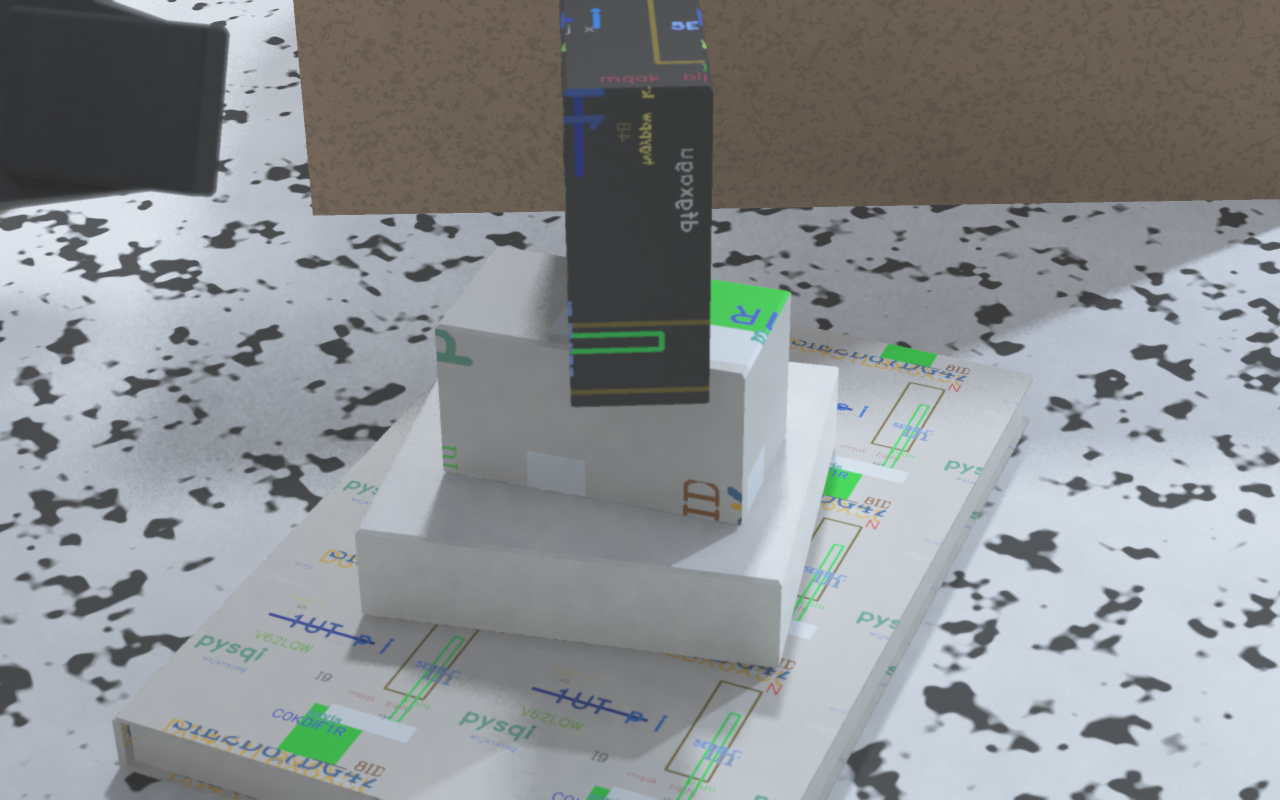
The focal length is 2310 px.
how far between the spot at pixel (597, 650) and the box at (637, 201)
0.104 meters.
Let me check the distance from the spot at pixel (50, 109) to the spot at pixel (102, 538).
0.259 meters.
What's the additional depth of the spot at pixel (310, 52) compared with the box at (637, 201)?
0.217 meters.
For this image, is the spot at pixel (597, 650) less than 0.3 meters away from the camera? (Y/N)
N.
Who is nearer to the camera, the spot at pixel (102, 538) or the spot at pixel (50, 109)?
The spot at pixel (50, 109).
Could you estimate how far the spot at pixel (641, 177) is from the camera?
0.417 meters.
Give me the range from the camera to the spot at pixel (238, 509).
0.541 meters.
